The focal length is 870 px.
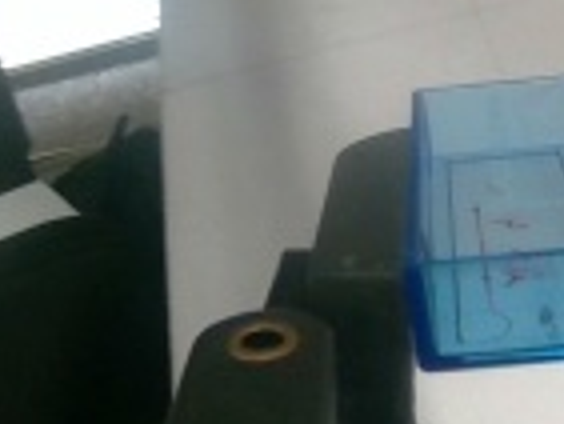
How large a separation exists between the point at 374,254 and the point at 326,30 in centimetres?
21.7

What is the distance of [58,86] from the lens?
1.292m

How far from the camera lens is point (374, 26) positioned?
28.4 centimetres

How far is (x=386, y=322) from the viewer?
78mm

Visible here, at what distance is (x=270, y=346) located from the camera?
7.6 centimetres

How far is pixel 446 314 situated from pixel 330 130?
0.616 feet

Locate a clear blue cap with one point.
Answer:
(542, 222)

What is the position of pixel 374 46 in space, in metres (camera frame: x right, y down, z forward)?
(0.030, -0.054, 0.279)

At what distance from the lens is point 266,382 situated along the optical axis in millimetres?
69

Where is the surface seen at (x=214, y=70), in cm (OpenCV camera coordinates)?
(-2.1, -4.7, 29.1)

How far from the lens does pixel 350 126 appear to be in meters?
0.263

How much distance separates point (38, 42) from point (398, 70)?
1.177m

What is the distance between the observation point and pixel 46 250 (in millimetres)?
287

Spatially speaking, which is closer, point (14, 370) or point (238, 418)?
point (238, 418)

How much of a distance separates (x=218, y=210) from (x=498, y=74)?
0.306 ft

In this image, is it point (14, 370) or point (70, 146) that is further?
point (70, 146)

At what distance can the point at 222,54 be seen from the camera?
0.965 feet

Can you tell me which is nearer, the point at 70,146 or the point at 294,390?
the point at 294,390
